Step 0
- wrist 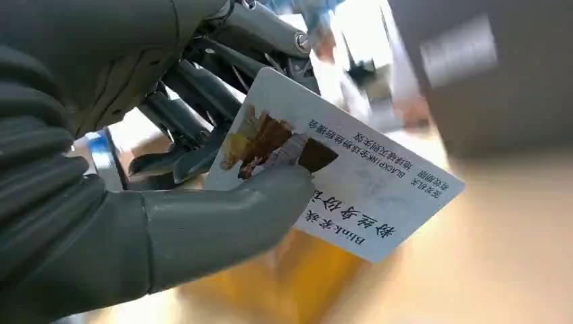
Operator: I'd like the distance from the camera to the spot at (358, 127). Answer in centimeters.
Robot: around 12.0cm
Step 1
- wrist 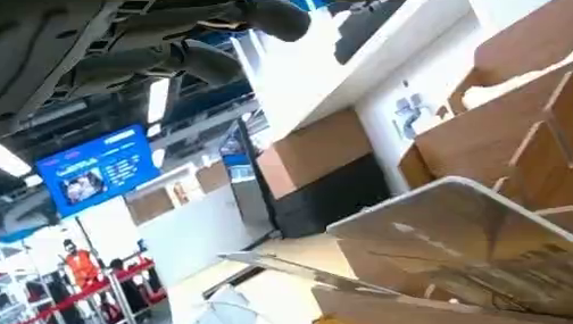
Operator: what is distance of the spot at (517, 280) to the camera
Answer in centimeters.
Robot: around 8.8cm
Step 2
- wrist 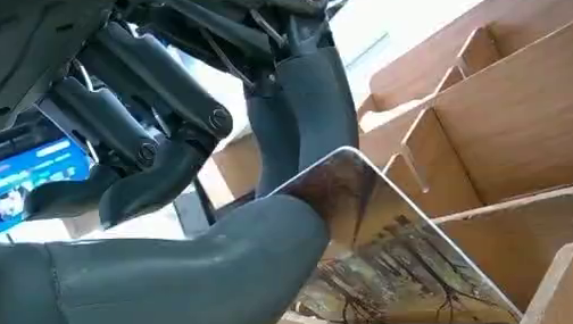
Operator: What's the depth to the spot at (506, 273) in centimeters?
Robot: around 12.4cm
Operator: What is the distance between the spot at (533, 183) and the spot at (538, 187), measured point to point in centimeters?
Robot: around 0.2cm
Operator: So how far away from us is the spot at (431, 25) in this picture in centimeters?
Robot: around 51.1cm
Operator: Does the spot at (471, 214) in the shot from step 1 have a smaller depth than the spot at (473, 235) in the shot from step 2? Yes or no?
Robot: yes
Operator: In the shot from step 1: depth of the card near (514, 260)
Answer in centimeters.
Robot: around 8.1cm
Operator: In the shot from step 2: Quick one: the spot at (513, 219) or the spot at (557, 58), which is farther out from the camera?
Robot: the spot at (557, 58)
